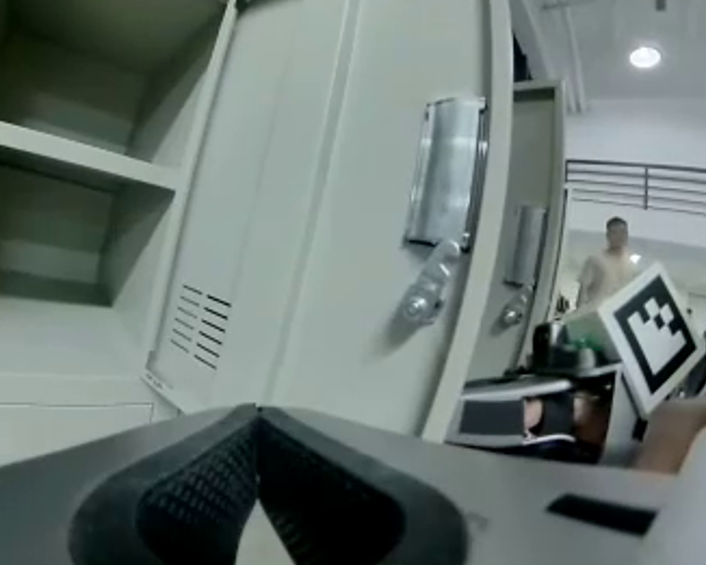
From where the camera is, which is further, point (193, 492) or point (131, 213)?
point (131, 213)

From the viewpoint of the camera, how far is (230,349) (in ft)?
0.811

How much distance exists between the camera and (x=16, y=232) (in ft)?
1.248

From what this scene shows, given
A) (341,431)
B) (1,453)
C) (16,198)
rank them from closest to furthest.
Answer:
(341,431) → (1,453) → (16,198)

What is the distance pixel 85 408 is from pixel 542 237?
49.7cm

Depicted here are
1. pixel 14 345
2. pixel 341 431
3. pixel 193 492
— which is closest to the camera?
pixel 193 492

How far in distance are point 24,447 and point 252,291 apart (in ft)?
0.855

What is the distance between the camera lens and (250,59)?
26.3 cm

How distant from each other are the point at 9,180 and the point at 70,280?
0.745 feet

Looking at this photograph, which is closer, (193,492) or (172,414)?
(193,492)

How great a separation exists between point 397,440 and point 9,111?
0.721 metres

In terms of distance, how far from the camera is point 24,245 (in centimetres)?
39.8

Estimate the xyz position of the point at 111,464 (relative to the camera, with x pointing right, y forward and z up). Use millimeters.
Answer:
(-49, 54, -42)

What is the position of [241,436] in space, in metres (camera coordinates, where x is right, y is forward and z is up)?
(-0.032, 0.093, -0.048)

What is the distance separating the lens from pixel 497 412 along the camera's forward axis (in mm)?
183

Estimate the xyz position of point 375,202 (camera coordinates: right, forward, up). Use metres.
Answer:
(0.016, 0.220, 0.053)

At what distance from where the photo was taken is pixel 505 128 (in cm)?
19.0

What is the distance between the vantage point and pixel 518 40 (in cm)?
433.4

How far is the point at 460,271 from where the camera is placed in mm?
198

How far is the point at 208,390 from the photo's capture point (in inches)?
9.98

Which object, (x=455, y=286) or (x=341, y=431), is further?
(x=455, y=286)

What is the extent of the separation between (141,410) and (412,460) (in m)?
0.309

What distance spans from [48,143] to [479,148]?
33.9 centimetres
